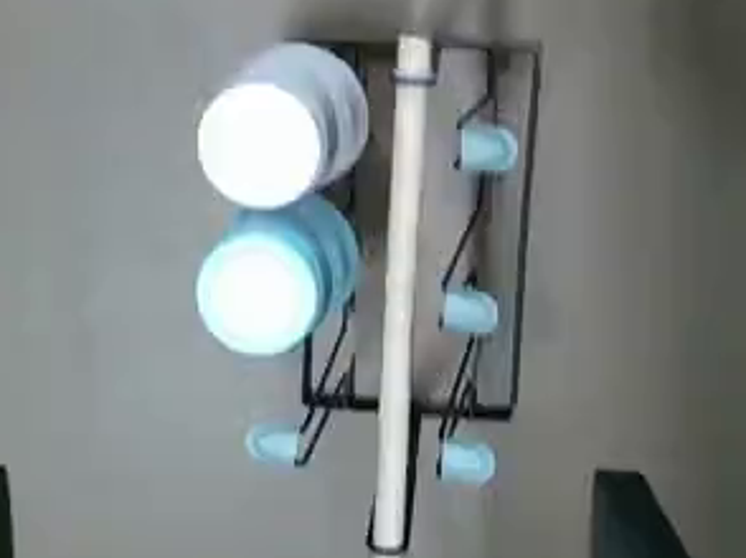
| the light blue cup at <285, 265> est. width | 5.8 cm. |
